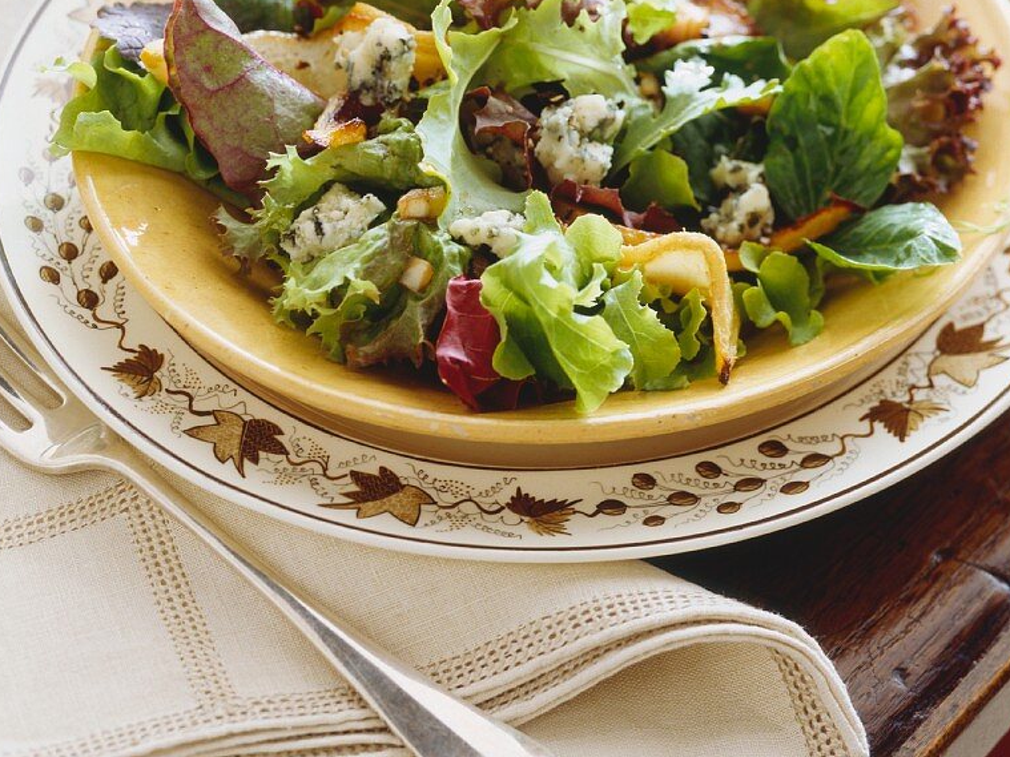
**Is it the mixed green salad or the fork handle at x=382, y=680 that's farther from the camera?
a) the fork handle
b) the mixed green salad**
b) the mixed green salad

